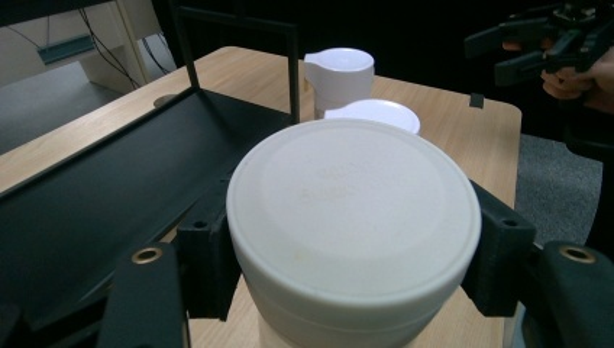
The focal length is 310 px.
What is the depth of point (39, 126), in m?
1.675
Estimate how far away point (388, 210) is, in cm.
6.8
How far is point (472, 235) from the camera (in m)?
0.063
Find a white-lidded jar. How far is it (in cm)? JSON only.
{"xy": [352, 206], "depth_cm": 6.9}
